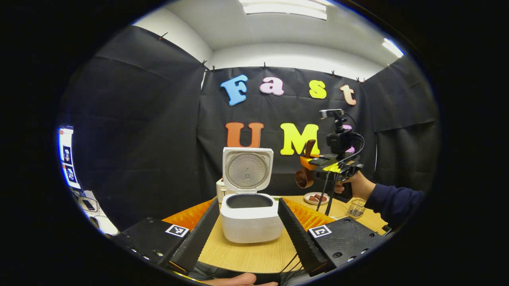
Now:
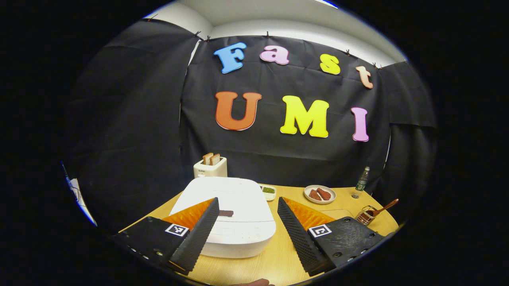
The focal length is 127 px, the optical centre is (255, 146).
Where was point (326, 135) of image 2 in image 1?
[318, 152]
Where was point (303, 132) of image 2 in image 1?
[299, 152]
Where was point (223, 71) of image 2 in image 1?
[230, 103]
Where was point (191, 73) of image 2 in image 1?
[202, 104]
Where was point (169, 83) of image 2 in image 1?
[186, 113]
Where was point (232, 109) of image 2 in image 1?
[240, 137]
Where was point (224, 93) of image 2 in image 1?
[233, 124]
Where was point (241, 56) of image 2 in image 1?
[244, 89]
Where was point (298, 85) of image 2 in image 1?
[292, 113]
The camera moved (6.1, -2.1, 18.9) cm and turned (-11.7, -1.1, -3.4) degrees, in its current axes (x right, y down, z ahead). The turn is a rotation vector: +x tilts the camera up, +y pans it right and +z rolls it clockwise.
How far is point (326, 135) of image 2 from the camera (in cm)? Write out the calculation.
Same point in image 1: (318, 152)
Lens distortion: too large to triangulate
Depth by eye ≈ 75.3 cm
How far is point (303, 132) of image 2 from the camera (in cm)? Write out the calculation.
Same point in image 1: (299, 152)
Lens distortion: small
Corrected for the turn = (299, 152) rotated by (11.7, 1.1, 3.4) degrees = (303, 129)
Disparity in y = 129 - 132 = -3 px, too small to triangulate
Depth by eye ≈ 75.9 cm
